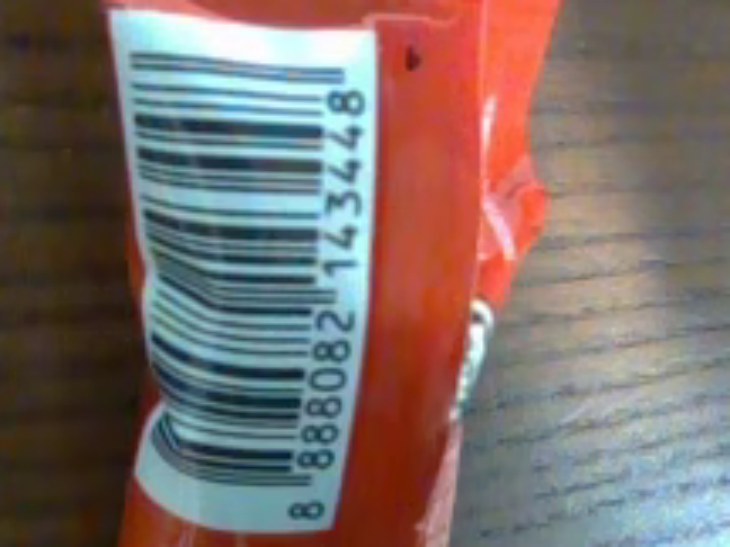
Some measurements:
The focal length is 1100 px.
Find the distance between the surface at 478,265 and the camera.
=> Around 3.2 inches.
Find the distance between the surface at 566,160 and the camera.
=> Around 3.8 inches.
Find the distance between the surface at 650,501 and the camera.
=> Around 4.6 inches.
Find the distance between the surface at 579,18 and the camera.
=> Around 3.7 inches.
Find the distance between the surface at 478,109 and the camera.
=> Around 3.1 inches.
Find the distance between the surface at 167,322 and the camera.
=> Around 3.0 inches.
